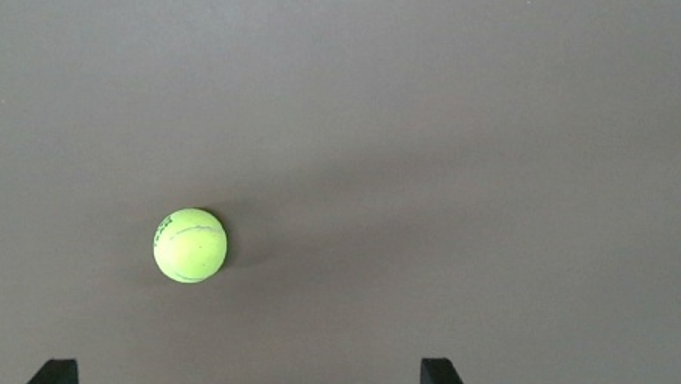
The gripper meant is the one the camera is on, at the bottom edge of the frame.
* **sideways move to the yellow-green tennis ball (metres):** left 0.075
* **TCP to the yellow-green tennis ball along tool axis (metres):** 0.339
